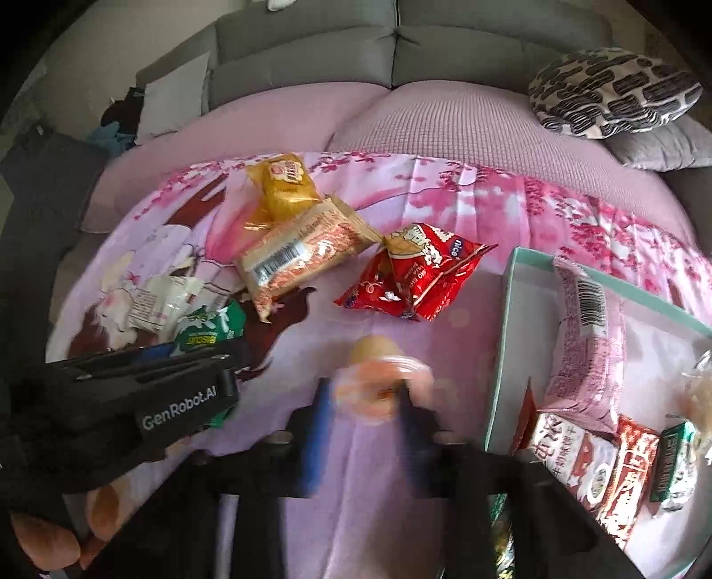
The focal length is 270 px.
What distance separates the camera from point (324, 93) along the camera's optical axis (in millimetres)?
556

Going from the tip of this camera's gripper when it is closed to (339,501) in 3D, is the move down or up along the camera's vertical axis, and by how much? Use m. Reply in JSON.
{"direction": "down", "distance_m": 0.063}

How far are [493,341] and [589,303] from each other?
67 millimetres

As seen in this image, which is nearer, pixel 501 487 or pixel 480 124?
pixel 501 487

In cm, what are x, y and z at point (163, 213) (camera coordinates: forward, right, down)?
(28.5, -27.1, -13.8)

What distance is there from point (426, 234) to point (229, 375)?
0.124 meters

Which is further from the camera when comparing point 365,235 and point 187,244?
point 187,244

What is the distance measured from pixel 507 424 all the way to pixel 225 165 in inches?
18.01

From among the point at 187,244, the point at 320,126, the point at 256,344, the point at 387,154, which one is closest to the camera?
the point at 256,344

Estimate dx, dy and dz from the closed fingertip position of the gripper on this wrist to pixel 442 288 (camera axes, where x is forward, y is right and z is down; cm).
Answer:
(0.1, 3.9, -4.9)

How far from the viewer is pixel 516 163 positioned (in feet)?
0.901

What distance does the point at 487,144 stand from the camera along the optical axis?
29.5cm

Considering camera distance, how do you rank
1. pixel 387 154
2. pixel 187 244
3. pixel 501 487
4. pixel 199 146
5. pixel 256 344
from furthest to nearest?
1. pixel 199 146
2. pixel 387 154
3. pixel 187 244
4. pixel 256 344
5. pixel 501 487

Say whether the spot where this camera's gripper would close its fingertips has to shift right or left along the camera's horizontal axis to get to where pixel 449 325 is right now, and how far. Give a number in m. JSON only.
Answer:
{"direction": "right", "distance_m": 0.055}

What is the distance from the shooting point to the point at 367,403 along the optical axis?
128 millimetres

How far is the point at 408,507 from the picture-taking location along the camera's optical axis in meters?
0.115

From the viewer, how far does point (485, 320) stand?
165 millimetres

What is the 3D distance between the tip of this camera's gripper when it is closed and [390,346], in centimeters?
2.5

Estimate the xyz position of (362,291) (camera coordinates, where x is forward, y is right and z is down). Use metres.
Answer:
(0.163, 0.001, -0.013)

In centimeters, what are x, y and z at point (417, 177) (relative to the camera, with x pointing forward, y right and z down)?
(25.7, 5.9, -14.3)

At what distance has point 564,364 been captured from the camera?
12.3 cm

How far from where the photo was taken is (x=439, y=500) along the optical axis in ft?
0.378

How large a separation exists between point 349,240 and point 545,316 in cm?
14.8

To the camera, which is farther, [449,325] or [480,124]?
[480,124]

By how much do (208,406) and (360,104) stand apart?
698mm

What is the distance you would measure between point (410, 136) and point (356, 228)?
25.5 cm

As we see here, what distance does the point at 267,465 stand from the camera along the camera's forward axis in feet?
0.224
